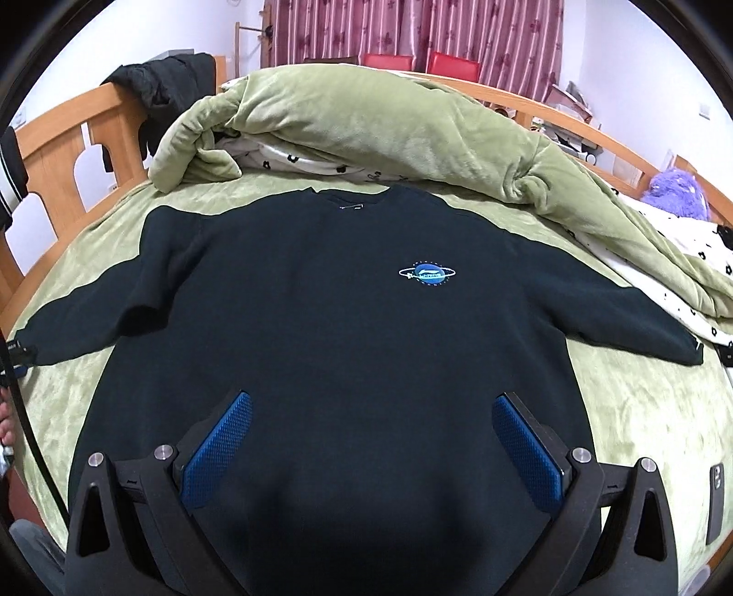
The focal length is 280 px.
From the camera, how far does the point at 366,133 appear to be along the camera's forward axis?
18.06 inches

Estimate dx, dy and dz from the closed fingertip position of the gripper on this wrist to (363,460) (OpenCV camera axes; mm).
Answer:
(-8, 77, 66)

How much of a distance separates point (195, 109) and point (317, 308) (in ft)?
1.934

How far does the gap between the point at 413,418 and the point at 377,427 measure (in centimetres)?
3.1

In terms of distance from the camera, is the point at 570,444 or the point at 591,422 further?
the point at 591,422

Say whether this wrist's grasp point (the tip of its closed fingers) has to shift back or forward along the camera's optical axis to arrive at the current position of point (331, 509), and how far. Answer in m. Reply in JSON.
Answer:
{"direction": "forward", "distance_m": 0.038}

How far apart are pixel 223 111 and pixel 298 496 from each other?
71.7 cm

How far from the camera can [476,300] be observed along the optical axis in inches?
12.66

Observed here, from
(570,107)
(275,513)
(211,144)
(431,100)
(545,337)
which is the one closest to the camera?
(275,513)

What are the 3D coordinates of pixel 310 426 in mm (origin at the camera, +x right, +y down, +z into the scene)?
(-50, 93, 213)

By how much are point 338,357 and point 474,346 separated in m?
0.137

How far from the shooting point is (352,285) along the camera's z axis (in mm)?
330

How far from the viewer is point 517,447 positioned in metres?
0.085

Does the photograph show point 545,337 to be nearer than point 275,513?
No

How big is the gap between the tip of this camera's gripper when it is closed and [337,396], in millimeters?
115

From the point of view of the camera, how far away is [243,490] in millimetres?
169

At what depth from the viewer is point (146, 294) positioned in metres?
0.248

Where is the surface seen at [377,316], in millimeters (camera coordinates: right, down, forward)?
(5, 4, 299)

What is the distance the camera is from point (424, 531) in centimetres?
15.7

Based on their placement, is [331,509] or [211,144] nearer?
[331,509]

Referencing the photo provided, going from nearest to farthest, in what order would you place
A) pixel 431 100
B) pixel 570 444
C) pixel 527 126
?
pixel 570 444
pixel 431 100
pixel 527 126

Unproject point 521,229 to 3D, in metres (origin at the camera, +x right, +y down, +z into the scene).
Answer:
(0.284, -0.158, 0.471)

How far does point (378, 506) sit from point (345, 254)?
300 mm

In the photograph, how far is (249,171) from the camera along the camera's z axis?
605 millimetres

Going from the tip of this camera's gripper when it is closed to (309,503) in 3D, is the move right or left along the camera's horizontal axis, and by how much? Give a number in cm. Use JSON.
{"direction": "left", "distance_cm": 4.7}

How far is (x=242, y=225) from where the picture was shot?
1.341 ft

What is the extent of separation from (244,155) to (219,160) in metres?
0.084
